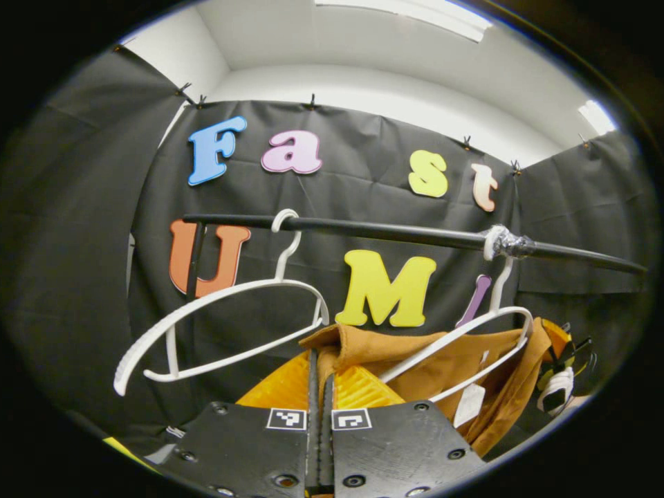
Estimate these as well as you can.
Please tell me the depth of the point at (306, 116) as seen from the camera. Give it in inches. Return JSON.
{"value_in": 27.9}
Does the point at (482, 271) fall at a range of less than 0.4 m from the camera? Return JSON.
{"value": false}
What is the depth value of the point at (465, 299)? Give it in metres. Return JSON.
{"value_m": 0.715}
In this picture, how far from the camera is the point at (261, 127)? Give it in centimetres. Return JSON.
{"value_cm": 67.6}
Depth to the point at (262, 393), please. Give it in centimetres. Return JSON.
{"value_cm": 7.9}
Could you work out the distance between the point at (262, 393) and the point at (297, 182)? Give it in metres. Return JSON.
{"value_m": 0.683}
